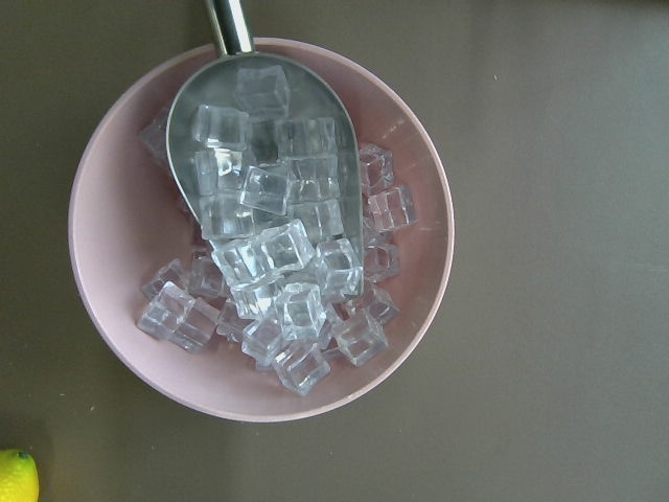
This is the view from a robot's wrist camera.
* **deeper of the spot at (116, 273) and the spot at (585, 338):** The spot at (585, 338).
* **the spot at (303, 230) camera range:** 25.7 centimetres.
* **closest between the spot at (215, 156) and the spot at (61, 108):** The spot at (215, 156).
